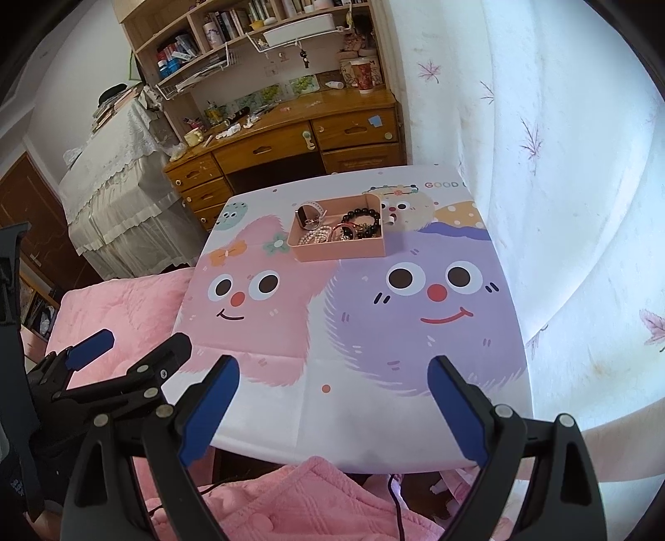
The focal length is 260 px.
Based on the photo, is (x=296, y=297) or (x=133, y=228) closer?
(x=296, y=297)

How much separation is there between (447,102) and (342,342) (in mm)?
603

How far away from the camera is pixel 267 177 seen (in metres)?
1.39

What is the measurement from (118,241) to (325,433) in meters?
1.89

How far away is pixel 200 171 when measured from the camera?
41.49 inches

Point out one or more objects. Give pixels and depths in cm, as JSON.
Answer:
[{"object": "black beads", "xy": [362, 219], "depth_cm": 51.0}, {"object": "table", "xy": [353, 437], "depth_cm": 29.7}, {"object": "watch", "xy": [310, 214], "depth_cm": 52.7}, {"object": "wooden desk", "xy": [291, 142], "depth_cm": 93.5}, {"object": "quilt", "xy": [125, 308], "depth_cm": 77.3}, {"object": "tray", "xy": [341, 250], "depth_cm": 44.7}]

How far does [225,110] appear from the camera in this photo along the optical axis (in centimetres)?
121.4

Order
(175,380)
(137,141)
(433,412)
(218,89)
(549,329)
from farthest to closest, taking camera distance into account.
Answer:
(218,89)
(137,141)
(175,380)
(433,412)
(549,329)

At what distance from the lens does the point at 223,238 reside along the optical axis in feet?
1.98

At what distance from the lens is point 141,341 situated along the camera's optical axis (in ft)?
2.14

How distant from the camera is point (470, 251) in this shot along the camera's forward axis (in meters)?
0.41

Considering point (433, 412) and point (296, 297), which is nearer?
point (433, 412)

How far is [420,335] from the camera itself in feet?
1.16

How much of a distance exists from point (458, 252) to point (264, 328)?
367 mm

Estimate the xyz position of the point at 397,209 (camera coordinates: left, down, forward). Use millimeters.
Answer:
(-135, -162, 507)

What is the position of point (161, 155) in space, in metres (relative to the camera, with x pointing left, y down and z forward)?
(0.981, -0.746, 1.068)

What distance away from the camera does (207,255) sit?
22.93 inches

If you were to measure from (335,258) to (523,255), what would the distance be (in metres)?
0.32
